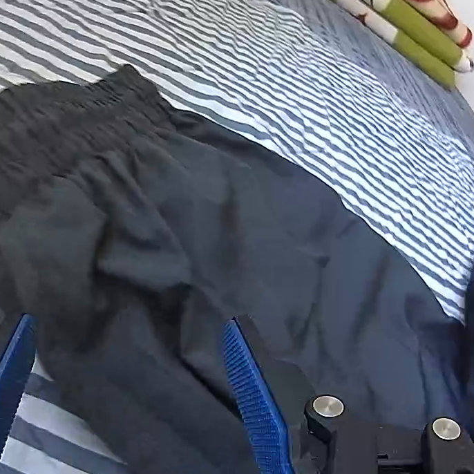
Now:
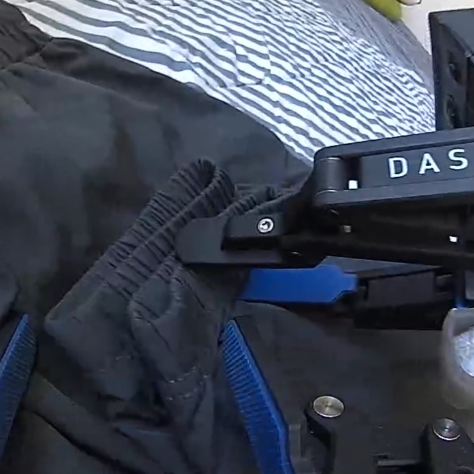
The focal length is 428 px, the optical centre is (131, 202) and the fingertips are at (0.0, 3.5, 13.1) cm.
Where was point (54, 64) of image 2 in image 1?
[181, 129]
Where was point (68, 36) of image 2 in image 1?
[184, 107]
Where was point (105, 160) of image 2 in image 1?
[228, 203]
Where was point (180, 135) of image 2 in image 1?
[271, 189]
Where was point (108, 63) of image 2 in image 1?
[216, 131]
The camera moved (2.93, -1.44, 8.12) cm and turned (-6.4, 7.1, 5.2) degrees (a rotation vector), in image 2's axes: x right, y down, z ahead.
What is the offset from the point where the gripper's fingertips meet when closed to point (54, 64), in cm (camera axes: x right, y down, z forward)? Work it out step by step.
Match in image 1: (181, 129)
Lens distortion: too large to triangulate
Estimated depth ≈ 18.4 cm
Right of the camera ≈ -3.4 cm
Down from the camera ≈ -6.2 cm
Offset = (right, down, depth) - fingertips = (-3.4, -6.2, 18.4) - (0.0, 3.5, 13.1) = (-3.4, -9.7, 5.3) cm
Between the fingers? no
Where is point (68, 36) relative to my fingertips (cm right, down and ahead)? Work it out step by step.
Match in image 1: (184, 107)
Lens distortion: too large to triangulate
Estimated depth ≈ 25.2 cm
Right of the camera ≈ -3.9 cm
Down from the camera ≈ -10.4 cm
Offset = (right, down, depth) - fingertips = (-3.9, -10.4, 25.2) - (0.0, 3.5, 13.1) = (-3.9, -13.9, 12.1) cm
Between the fingers? no
